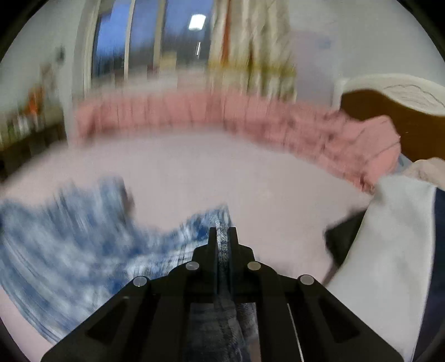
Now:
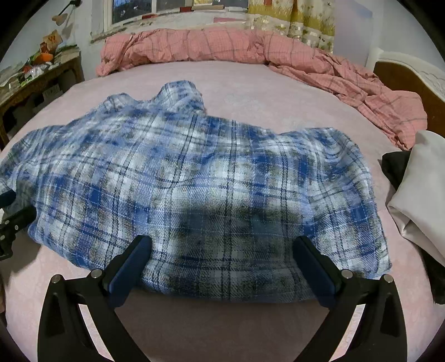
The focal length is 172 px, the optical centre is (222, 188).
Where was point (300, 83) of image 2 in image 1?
[251, 146]
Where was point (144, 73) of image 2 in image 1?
[105, 148]
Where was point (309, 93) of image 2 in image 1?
[257, 159]
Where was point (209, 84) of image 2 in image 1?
[148, 169]
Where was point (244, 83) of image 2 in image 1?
[184, 163]
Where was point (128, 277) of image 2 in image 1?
on the gripper
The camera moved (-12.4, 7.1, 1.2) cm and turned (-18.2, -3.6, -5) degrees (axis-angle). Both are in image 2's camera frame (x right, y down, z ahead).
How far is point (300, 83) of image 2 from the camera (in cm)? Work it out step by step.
Match in image 1: (251, 146)
Lens distortion: too large to triangulate
Estimated depth ≈ 49.2 cm
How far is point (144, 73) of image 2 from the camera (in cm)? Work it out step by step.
Match in image 1: (105, 148)
Lens distortion: too large to triangulate
Estimated depth ≈ 51.9 cm
